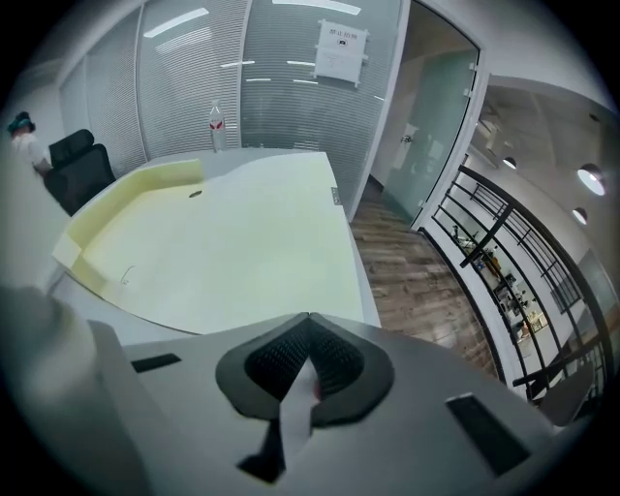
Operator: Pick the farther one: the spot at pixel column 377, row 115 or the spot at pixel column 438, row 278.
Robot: I'd go with the spot at pixel column 438, row 278.
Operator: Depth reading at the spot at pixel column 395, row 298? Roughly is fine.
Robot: 1.0 m from the camera.
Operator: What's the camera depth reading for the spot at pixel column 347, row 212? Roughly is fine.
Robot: 1.5 m from the camera.
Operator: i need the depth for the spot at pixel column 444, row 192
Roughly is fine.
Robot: Approximately 1.3 m.
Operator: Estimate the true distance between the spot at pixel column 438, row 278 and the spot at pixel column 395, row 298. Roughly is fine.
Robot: The distance is about 0.6 m.
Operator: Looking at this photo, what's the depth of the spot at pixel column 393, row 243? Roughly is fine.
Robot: Somewhere near 1.4 m.
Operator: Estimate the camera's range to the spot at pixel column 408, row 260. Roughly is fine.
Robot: Somewhere near 1.3 m.
